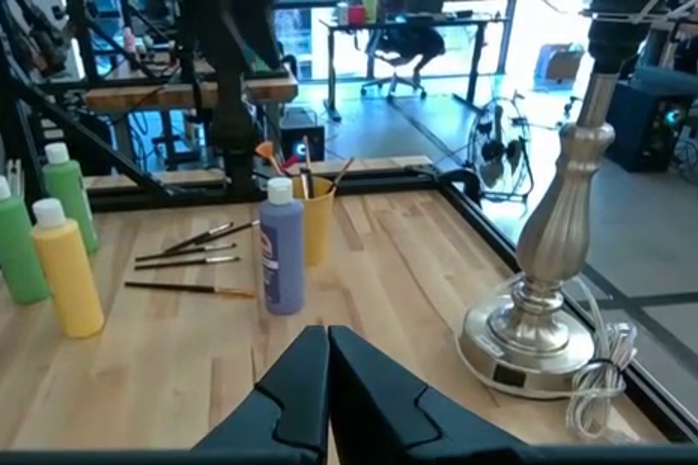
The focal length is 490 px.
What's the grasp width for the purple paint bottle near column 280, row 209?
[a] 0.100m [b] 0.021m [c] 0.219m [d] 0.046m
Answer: [d] 0.046m
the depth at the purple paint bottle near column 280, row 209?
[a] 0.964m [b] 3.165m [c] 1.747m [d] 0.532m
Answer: [d] 0.532m
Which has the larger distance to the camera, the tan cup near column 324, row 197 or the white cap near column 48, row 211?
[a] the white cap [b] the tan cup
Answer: [b] the tan cup
